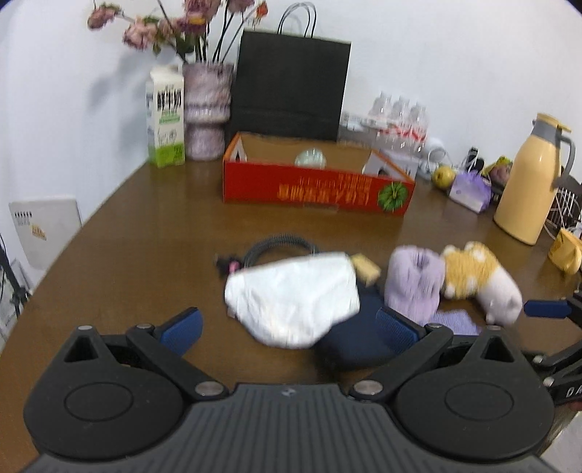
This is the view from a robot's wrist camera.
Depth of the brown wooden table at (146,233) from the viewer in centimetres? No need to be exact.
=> 33 cm from the camera.
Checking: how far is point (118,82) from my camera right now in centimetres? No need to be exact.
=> It's roughly 56 cm from the lens.
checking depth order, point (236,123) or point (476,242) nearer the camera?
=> I'd say point (476,242).
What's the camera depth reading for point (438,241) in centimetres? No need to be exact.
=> Approximately 42 cm.
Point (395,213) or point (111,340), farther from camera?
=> I'd go with point (395,213).
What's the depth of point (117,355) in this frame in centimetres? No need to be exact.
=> Approximately 8 cm.
